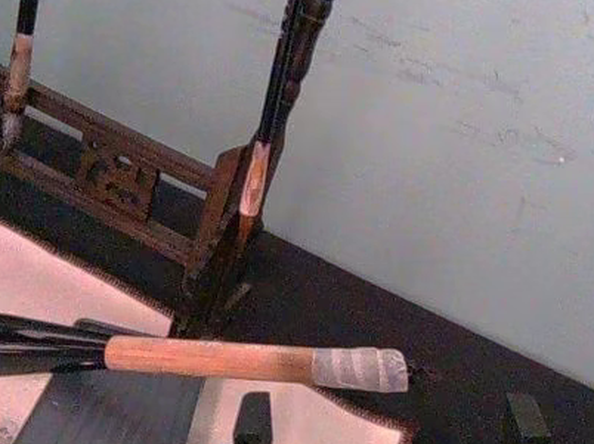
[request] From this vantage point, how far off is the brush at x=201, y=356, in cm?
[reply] 21.9 cm
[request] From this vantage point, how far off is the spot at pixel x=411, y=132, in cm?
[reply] 43.0 cm
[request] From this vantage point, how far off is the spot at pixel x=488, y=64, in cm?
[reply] 39.3 cm
